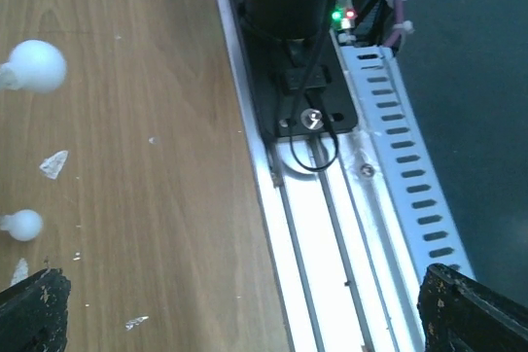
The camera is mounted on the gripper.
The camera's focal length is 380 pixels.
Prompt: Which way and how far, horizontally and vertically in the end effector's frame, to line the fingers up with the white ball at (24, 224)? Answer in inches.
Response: 5 inches left, 2 inches down

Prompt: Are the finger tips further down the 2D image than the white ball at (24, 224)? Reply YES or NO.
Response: YES

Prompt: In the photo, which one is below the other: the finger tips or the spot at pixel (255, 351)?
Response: the spot at pixel (255, 351)

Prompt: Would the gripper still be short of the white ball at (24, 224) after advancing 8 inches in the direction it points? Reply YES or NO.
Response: NO

